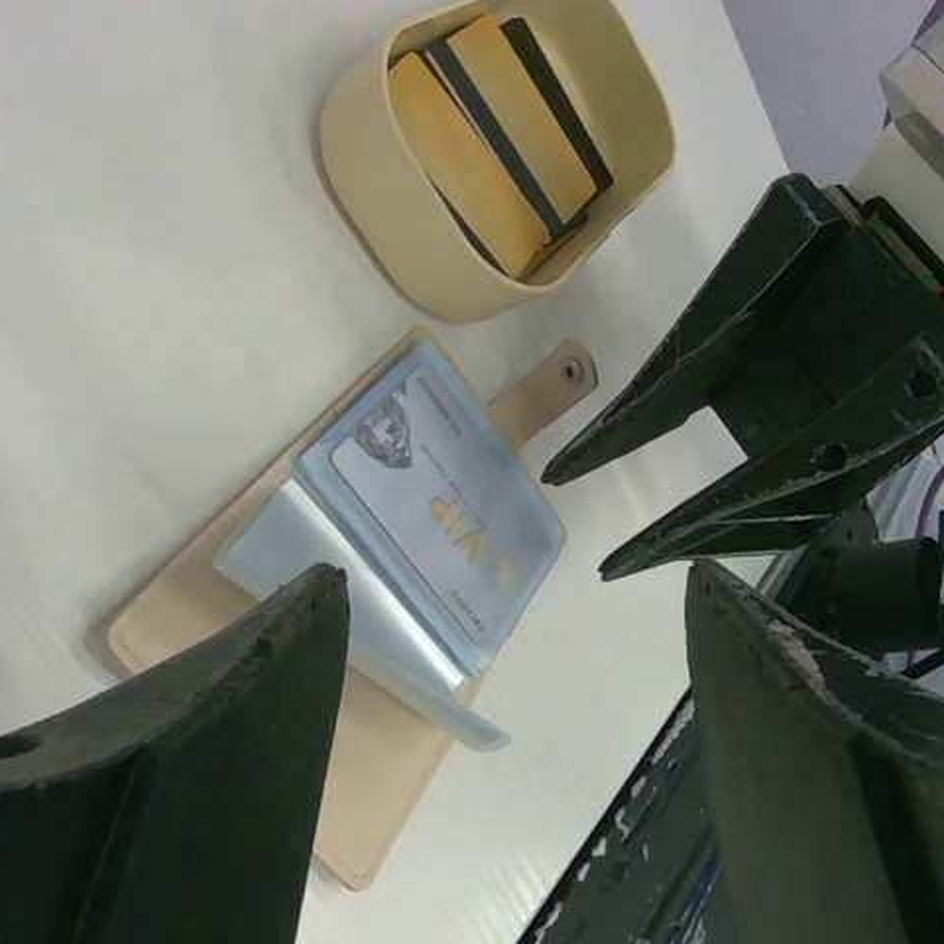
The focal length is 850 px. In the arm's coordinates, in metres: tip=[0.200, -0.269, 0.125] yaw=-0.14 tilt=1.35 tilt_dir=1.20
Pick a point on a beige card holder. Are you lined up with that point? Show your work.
Beige card holder: pixel (392, 746)
Spot straight below the gripper: (206, 656)
Error right in the image ≈ 0.060 m
Error up in the image ≈ -0.021 m
Image right, in the arm's axes = (cos(yaw), sin(yaw)) = (cos(-0.14), sin(-0.14)) = (0.990, -0.140)
Image up, in the arm's axes = (-sin(yaw), cos(yaw)) = (0.140, 0.990)
Move = error right × image right + error up × image up = 0.060 × (0.990, -0.140) + (-0.021) × (0.140, 0.990) = (0.056, -0.029) m
New position = tip + move = (0.200, -0.269) + (0.056, -0.029) = (0.256, -0.298) m
Length of the move = √(0.056² + (-0.029)²) = 0.063 m
Lined up (within 0.02 m)? 0.063 ≥ 0.02, so no
